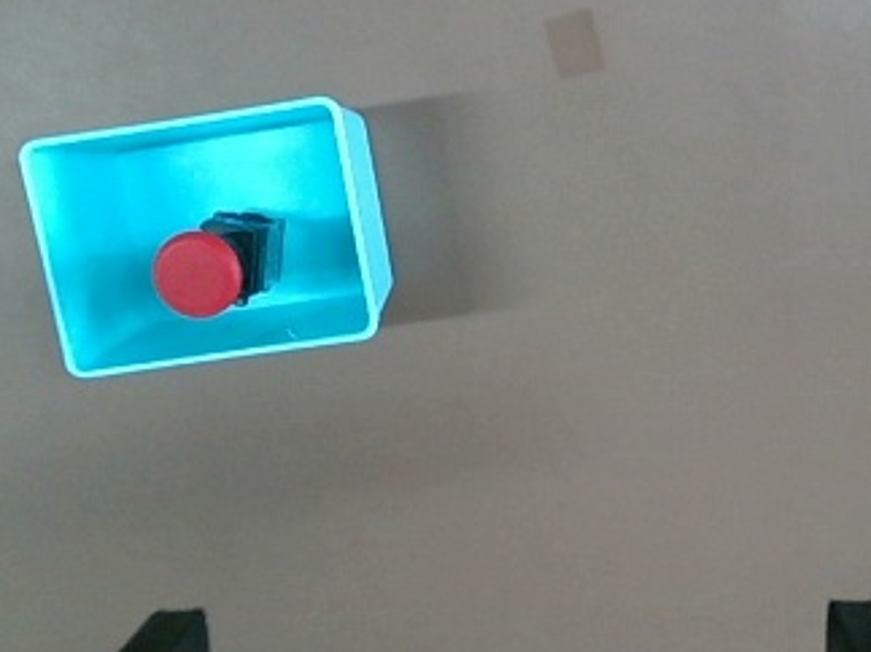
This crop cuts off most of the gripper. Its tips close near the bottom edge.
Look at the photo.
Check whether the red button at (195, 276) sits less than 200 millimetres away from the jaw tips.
no
